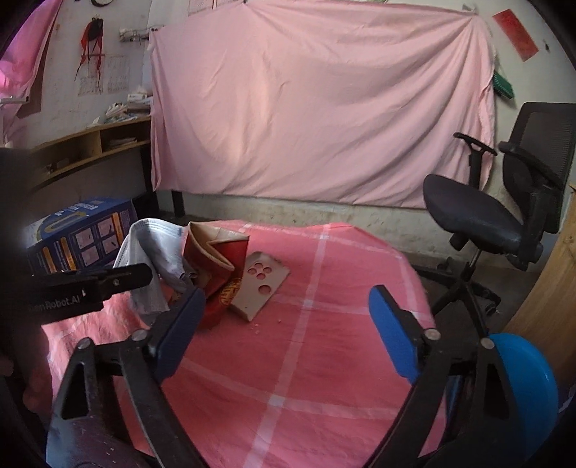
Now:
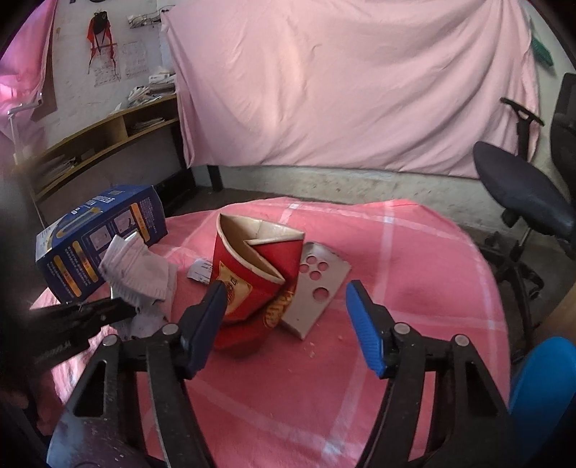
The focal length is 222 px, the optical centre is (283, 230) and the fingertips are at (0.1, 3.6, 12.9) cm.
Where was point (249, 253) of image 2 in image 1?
[210, 249]
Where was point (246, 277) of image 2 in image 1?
[207, 267]
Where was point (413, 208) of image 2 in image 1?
[347, 229]
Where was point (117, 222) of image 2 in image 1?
[100, 227]
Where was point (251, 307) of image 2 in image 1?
[210, 290]
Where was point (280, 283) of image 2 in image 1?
[231, 270]
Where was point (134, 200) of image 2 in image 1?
[116, 210]
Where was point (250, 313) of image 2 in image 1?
[209, 294]
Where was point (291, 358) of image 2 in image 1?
[240, 333]
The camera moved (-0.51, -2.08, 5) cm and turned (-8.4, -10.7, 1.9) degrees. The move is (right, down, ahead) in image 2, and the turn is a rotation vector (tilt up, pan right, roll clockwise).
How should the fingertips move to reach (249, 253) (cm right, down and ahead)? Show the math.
Same point in image 1: (210, 249)
Lens distortion: small
Corrected for the turn = (210, 249) rotated by (8.4, 10.7, -1.9) degrees = (254, 218)
Disparity in y = 218 - 253 = -35 px
Pixels from centre = 218 - 230 = -12 px
Depth = (focal length × move down - pixels from centre × move ahead) / disparity = (222 × (-2.08) - (-12) × 5) / (-35) = (-461.76 - (-60)) / (-35) = -401.76 / (-35) = 11.5 cm
Right of the camera = (x - centre x) × depth / focal length = (249 - 283) × 11.5 / 222 = -1.8 cm
Down from the camera = (y - centre y) × depth / focal length = (253 - 230) × 11.5 / 222 = 1.2 cm
From the fingertips = (right, down, depth) - fingertips = (-1.8, 1.2, 11.5) - (0.1, 3.6, 12.9) = (-1.9, -2.4, -1.4) cm
Would the fingertips close on that exact spot? no
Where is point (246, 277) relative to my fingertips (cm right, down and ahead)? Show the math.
Same point in image 1: (207, 267)
Lens distortion: small
Corrected for the turn = (207, 267) rotated by (8.4, 10.7, -1.9) degrees = (252, 235)
Disparity in y = 235 - 277 = -42 px
Pixels from centre = 235 - 230 = 5 px
Depth = (focal length × move down - pixels from centre × move ahead) / disparity = (222 × (-2.08) - 5 × 5) / (-42) = (-461.76 - 25) / (-42) = -486.76 / (-42) = 11.6 cm
Right of the camera = (x - centre x) × depth / focal length = (246 - 283) × 11.6 / 222 = -1.9 cm
Down from the camera = (y - centre y) × depth / focal length = (277 - 230) × 11.6 / 222 = 2.5 cm
From the fingertips = (right, down, depth) - fingertips = (-1.9, 2.5, 11.6) - (0.1, 3.6, 12.9) = (-2.0, -1.1, -1.3) cm
Would the fingertips close on that exact spot? maybe
